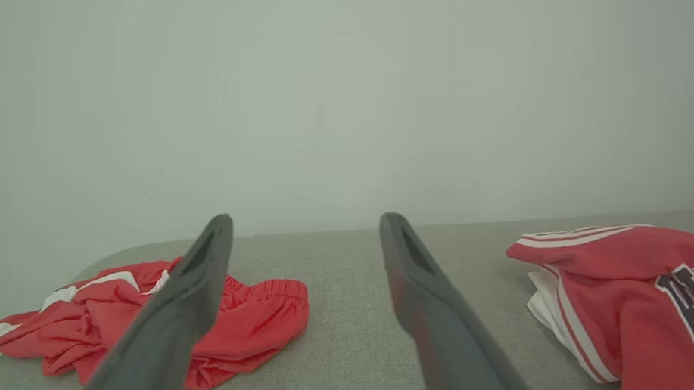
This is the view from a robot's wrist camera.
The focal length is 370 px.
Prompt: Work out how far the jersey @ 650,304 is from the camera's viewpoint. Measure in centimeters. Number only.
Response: 25.1

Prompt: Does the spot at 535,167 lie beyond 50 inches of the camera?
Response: no

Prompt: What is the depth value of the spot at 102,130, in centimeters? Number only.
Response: 58.8

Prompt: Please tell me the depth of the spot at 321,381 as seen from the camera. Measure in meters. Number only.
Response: 0.272

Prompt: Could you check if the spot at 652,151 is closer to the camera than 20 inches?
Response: no

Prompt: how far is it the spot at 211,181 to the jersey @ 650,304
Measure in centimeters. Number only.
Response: 58.9

